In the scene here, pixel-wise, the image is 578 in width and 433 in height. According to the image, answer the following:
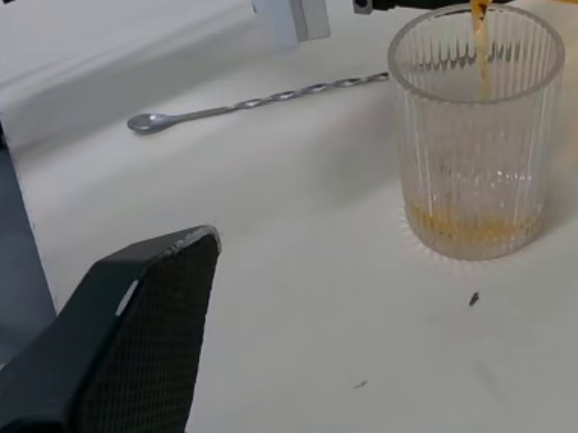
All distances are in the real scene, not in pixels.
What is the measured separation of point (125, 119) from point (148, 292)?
32.9cm

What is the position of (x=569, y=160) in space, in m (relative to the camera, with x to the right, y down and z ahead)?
(0.145, -0.029, 0.294)

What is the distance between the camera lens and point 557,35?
0.215 m

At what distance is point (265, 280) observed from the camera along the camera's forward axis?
0.285 m

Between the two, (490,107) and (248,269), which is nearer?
(490,107)

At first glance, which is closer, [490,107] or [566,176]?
[490,107]

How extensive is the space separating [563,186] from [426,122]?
0.351 ft

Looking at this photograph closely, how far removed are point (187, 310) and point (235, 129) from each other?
278mm

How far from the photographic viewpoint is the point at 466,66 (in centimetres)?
25.6

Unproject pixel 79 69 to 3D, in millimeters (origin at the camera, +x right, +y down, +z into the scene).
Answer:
(-145, -103, 434)

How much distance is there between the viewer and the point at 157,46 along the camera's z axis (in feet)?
1.432

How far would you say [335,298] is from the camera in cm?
27.1

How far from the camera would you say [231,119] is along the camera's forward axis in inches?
14.47

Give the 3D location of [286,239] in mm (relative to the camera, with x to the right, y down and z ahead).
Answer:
(0, 11, 299)

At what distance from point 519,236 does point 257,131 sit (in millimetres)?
165

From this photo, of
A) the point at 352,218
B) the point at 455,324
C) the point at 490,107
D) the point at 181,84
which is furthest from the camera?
the point at 181,84

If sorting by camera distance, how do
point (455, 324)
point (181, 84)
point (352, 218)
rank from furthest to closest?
1. point (181, 84)
2. point (352, 218)
3. point (455, 324)

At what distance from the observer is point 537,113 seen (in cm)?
21.1

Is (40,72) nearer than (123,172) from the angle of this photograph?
No

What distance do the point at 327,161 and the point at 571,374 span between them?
0.542 ft

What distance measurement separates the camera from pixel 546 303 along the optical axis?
246 millimetres

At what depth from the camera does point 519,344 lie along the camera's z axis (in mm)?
237
